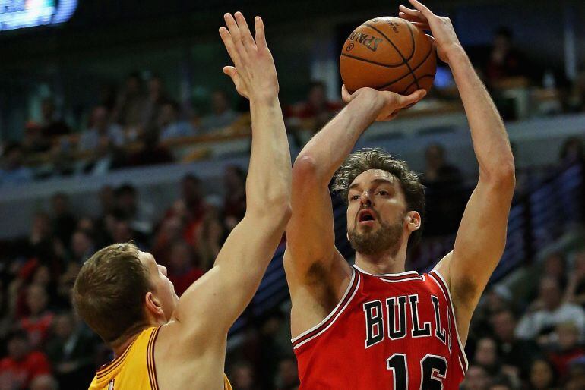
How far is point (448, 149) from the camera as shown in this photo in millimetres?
21687

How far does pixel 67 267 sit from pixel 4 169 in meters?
5.88

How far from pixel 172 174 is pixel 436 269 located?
1675 cm

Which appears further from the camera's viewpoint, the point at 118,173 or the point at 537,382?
the point at 118,173

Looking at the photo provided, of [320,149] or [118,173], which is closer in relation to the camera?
[320,149]

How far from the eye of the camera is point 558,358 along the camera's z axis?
591 inches

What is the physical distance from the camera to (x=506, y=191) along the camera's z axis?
742 centimetres

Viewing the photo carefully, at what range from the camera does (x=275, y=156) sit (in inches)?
228

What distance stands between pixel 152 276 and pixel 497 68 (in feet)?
56.4

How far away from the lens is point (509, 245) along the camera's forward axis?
1975 cm

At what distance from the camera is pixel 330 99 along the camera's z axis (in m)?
28.0

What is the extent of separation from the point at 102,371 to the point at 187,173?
1742 centimetres

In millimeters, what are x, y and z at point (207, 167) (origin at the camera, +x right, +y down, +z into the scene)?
(-1042, -341, 23703)

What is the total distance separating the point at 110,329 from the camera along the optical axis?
6.31m

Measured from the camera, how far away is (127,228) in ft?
70.4

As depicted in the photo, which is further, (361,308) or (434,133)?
(434,133)

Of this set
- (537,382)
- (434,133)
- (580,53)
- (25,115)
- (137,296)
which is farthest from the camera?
(25,115)

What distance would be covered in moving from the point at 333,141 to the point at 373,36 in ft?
3.44

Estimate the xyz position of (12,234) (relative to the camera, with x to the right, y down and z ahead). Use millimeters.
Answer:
(-3853, 539, 26516)

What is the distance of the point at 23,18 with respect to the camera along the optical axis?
85.1 ft

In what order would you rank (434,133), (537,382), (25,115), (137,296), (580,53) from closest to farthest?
(137,296) < (537,382) < (434,133) < (580,53) < (25,115)

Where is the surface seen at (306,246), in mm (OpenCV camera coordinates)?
(50, 186, 6875)

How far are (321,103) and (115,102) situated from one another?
6355 millimetres
